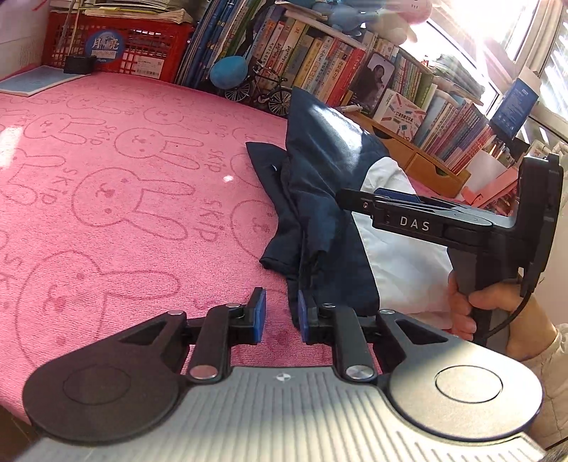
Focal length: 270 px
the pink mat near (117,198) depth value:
0.18 metres
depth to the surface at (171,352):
0.07 metres
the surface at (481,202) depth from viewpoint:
0.58 metres
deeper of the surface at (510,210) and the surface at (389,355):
the surface at (510,210)
